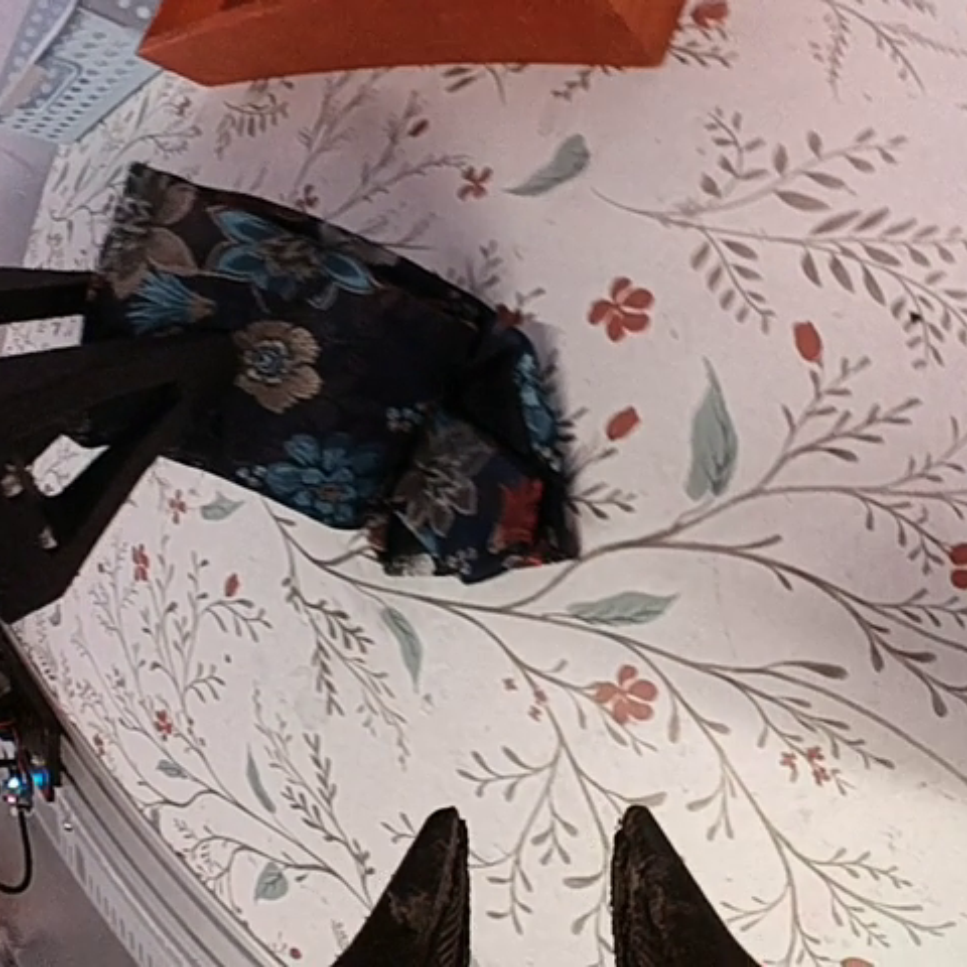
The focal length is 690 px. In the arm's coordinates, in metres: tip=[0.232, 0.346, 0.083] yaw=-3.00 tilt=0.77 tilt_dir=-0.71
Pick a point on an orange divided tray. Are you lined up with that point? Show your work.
Orange divided tray: at (214, 41)
Going straight down, the gripper lands at: (698, 725)
Offset right in the picture ~ -0.167 m
Offset up in the picture ~ 0.254 m
Picture right, in the arm's axes = (cos(yaw), sin(yaw)) = (cos(-3.00), sin(-3.00)) = (-0.990, -0.141)
Picture up, in the arm's axes = (-sin(yaw), cos(yaw)) = (0.141, -0.990)
Move = offset right * picture right + offset up * picture up = -0.167 * (-0.990, -0.141) + 0.254 * (0.141, -0.990) = (0.201, -0.228) m
Target = tip + move = (0.232, 0.346) + (0.201, -0.228) = (0.433, 0.118) m
Length of the move = sqrt(0.201**2 + (-0.228)**2) = 0.304 m
Lined up (within 0.02 m)? 0.304 >= 0.02, so no
